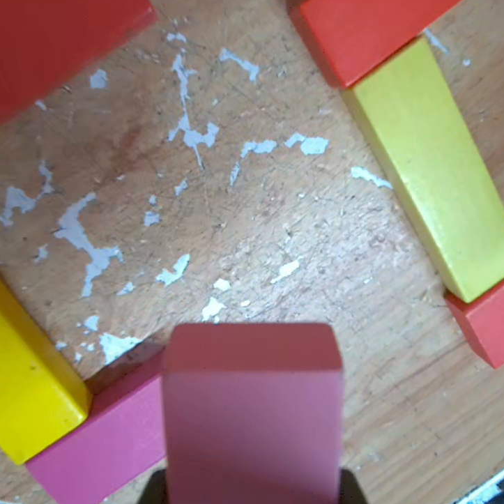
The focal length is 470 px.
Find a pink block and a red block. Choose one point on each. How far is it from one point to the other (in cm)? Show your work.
Pink block: at (252, 392), depth ≈ 7.3 cm
Red block: at (65, 6), depth ≈ 13.3 cm
Difference across the image ≈ 9.8 cm
Depth difference = 13.3 - 7.3 = 6.0 cm
Total distance = √(difference across the image² + depth difference²) = √(9.8² + 6.0²) = 11.5 cm
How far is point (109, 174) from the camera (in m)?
0.159
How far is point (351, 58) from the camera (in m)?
0.149
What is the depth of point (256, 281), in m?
0.176
